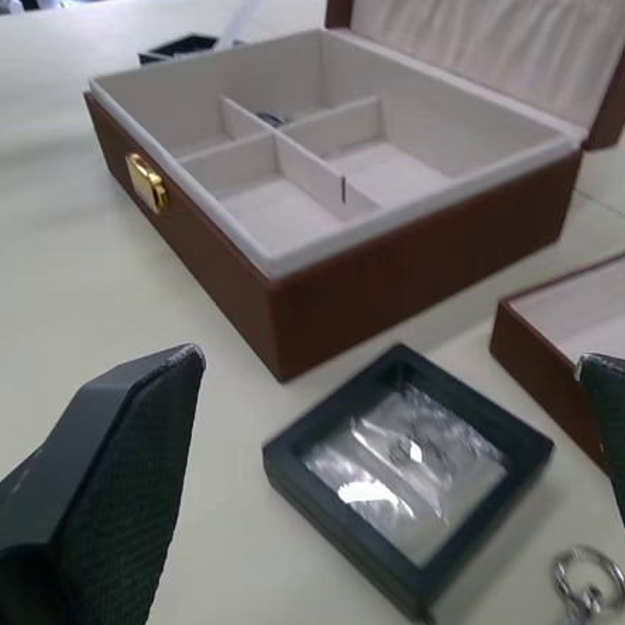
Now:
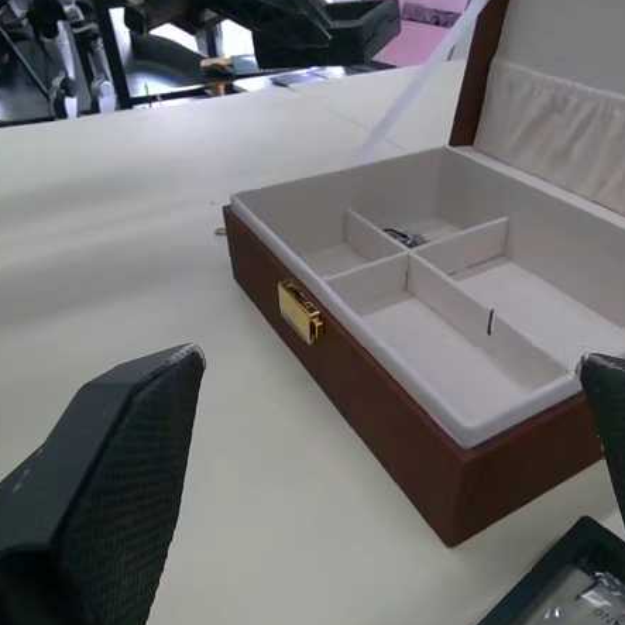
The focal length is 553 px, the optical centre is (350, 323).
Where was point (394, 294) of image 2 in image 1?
[263, 175]
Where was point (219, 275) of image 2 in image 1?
[96, 171]
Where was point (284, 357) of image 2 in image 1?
[151, 238]
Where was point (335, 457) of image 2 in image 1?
[188, 319]
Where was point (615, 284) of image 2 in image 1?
[469, 150]
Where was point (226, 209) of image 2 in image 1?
[87, 95]
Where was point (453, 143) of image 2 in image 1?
[328, 24]
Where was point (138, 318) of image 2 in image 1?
[9, 211]
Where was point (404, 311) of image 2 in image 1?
[271, 189]
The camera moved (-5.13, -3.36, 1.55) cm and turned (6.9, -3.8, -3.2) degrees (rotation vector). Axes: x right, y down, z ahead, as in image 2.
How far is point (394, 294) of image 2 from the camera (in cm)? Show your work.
Match in image 1: (263, 175)
Lens distortion: small
Corrected for the turn = (263, 175) rotated by (-6.9, 3.8, 3.2) degrees = (308, 242)
Shift in x = 308 - 394 = -86 px
Pixels from centre = 308 - 350 = -42 px
Depth = (focal length * move right - pixels from centre * move ahead) / shift = (553 * (-5.13) - (-42) * 1.55) / (-86) = (-2836.89 - (-65.1)) / (-86) = -2771.79 / (-86) = 32.2 cm
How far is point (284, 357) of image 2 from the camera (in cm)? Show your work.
Match in image 1: (151, 238)
Lens distortion: small
Corrected for the turn = (151, 238) rotated by (-6.9, 3.8, 3.2) degrees = (197, 297)
Shift in x = 197 - 284 = -87 px
Pixels from centre = 197 - 350 = -153 px
Depth = (focal length * move right - pixels from centre * move ahead) / shift = (553 * (-5.13) - (-153) * 1.55) / (-87) = (-2836.89 - (-237.15)) / (-87) = -2599.74 / (-87) = 29.9 cm
